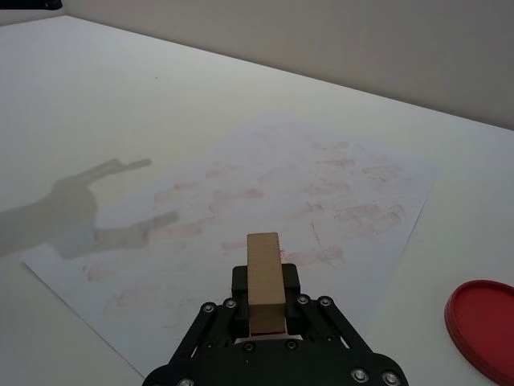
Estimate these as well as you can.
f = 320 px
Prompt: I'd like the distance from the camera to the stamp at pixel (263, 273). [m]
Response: ~0.161 meters

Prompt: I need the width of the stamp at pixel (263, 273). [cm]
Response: ~1.8 centimeters

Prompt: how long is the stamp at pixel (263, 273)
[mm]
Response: ~53 millimeters

